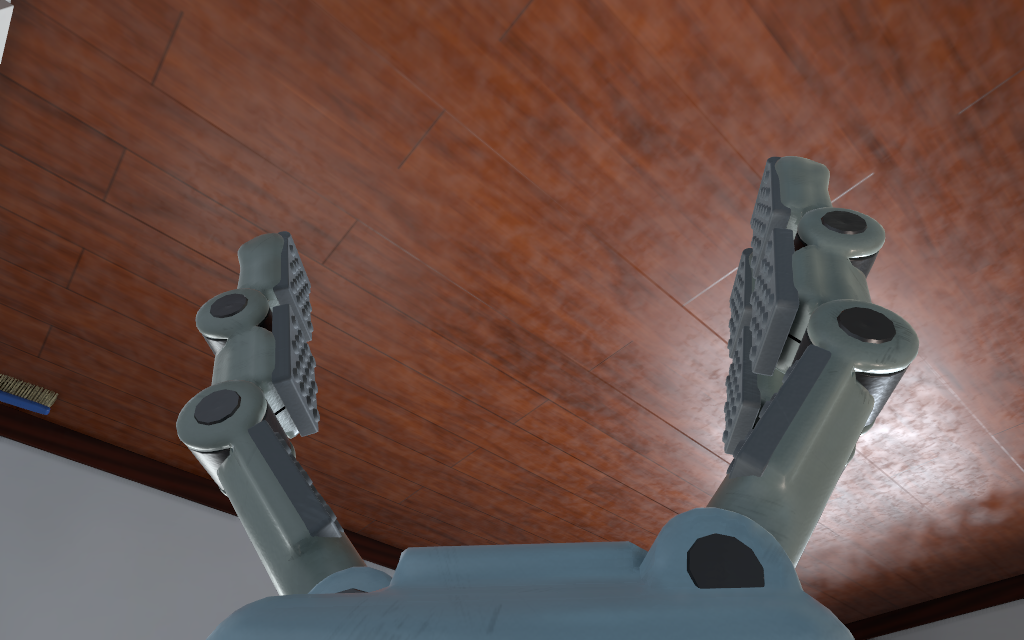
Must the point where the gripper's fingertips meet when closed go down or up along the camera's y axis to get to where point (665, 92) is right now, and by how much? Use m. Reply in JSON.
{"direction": "up", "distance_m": 0.416}

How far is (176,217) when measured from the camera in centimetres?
121.4

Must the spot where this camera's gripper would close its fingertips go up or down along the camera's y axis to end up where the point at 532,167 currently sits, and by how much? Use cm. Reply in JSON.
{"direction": "up", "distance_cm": 30.2}

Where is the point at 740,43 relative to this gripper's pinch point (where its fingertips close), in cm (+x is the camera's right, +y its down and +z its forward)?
(41.1, -48.0, 82.6)

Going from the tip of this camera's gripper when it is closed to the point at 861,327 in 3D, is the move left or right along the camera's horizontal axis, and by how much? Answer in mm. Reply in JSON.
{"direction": "right", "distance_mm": 51}

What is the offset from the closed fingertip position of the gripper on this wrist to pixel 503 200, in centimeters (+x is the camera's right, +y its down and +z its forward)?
(-2.1, -24.4, 103.9)

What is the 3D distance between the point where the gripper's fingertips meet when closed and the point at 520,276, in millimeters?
1182

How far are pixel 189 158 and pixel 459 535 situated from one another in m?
1.71

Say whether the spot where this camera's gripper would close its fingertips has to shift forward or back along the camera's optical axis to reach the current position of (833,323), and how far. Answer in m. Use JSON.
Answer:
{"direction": "back", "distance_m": 0.062}

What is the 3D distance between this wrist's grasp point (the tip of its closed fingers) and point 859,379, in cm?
8.6

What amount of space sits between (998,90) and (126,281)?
1944 mm

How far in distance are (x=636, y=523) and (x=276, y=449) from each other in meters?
2.27

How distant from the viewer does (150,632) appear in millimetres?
1593

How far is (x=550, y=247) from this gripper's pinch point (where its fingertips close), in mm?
1135

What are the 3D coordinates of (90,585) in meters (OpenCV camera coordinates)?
(-1.226, 0.772, 1.562)

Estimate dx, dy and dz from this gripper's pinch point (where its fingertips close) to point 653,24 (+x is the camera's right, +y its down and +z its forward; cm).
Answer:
(24.8, -50.4, 80.6)

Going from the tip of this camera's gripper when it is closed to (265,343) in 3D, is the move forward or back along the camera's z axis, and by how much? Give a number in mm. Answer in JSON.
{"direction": "back", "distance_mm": 37}

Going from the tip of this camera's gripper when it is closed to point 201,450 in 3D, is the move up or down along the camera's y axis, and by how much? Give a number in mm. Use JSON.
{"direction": "down", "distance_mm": 42}

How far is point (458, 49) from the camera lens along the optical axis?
3.210ft

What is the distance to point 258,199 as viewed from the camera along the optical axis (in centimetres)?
118.3
